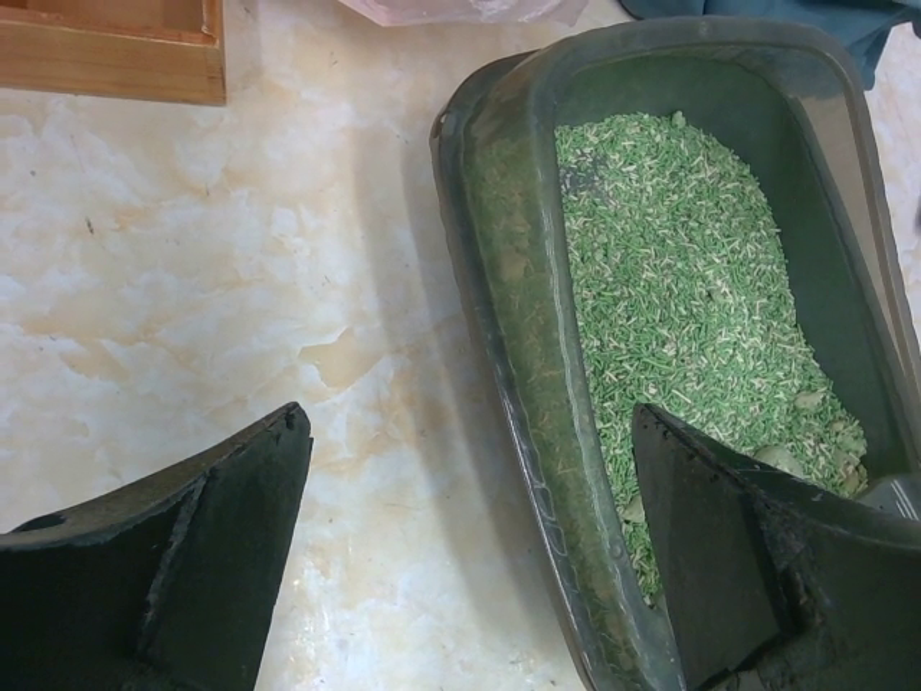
the orange compartmented wooden tray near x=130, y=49 offset from gripper (L/R) (inches; use signs: + is right):
-6.0
the litter box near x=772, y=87 horizontal side vs hand:
right
the litter box forward separation from the fingertips along the gripper's pointing direction (inches):
10.4
the orange compartmented wooden tray depth value (inches):
9.7
